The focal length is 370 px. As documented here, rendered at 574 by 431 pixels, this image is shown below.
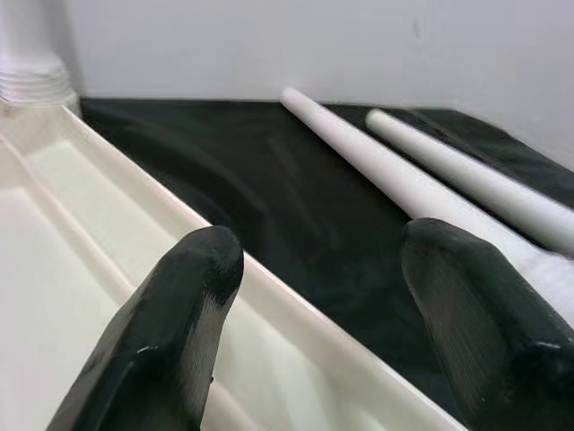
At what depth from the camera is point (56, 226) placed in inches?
9.53

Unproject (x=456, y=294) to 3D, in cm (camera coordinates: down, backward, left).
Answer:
(1.6, -7.3, -3.3)

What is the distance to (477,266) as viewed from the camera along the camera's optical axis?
70 millimetres

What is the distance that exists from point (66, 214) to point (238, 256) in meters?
0.215

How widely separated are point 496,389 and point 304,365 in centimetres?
12.8

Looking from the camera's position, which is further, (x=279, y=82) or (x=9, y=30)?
(x=279, y=82)

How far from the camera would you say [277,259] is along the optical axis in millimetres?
275

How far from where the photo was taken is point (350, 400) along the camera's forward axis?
0.542 feet

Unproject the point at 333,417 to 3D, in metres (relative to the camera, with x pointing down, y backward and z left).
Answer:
(0.088, -0.158, -0.018)

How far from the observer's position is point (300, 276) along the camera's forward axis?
0.266 metres

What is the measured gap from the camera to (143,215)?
0.251 metres

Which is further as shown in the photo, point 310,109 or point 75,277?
point 310,109

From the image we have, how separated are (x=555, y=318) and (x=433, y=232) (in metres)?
0.032

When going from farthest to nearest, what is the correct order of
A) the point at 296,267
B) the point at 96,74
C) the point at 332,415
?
the point at 96,74 → the point at 296,267 → the point at 332,415

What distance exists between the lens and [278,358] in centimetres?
17.9

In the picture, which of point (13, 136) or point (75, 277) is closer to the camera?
point (75, 277)

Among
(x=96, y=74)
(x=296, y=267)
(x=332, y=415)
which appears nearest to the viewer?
(x=332, y=415)

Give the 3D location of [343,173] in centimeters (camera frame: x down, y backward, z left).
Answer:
(-4.7, -40.8, -5.9)

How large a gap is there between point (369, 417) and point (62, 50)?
0.430 meters

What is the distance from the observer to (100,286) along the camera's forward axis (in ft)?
0.674

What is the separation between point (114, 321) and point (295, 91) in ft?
1.541

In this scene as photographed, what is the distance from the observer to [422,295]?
0.090 metres

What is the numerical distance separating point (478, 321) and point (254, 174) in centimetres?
31.7
